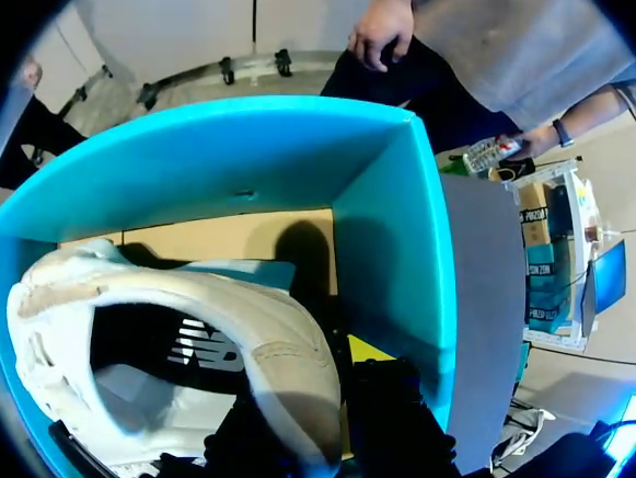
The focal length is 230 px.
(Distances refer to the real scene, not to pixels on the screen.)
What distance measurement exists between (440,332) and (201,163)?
0.404 ft

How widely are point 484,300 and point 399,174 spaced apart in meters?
0.253

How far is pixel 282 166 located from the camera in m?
0.113

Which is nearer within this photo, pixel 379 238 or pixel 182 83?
pixel 379 238

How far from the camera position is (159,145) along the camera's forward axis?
0.071 meters

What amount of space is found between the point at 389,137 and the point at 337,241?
0.384ft

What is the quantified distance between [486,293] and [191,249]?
0.341m

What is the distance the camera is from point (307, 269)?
0.198 metres

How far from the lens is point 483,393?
218 millimetres

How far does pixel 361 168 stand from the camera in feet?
0.399

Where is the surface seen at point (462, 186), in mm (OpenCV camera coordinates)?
(183, -69, 248)

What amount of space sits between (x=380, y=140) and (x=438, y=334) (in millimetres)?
82

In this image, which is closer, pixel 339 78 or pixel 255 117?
pixel 255 117

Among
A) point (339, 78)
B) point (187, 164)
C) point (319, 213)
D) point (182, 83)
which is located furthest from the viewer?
point (182, 83)

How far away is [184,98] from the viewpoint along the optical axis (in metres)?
0.984

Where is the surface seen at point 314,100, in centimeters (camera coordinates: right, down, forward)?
(-0.2, -4.9, 7.0)

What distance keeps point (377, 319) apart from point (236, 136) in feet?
0.382

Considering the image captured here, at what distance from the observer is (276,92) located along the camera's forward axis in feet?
3.534

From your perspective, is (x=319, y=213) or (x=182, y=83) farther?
(x=182, y=83)

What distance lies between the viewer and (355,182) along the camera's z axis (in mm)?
141

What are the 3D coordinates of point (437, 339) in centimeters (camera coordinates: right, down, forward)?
(4.3, 3.6, 7.0)

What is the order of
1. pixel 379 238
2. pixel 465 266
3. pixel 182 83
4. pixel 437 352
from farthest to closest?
pixel 182 83 > pixel 465 266 > pixel 379 238 > pixel 437 352

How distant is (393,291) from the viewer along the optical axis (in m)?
0.103
